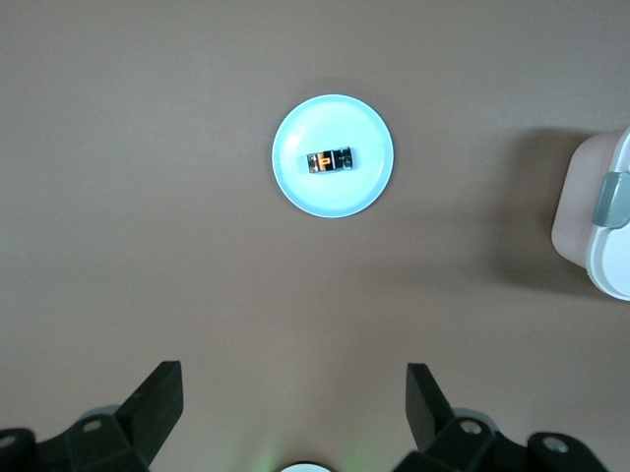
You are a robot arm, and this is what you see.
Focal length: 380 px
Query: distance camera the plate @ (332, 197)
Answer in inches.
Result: About 24 in.
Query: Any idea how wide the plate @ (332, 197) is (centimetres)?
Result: About 19 cm.
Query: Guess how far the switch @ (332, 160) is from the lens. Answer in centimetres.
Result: About 57 cm.
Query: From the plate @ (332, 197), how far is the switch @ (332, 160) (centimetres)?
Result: About 6 cm.
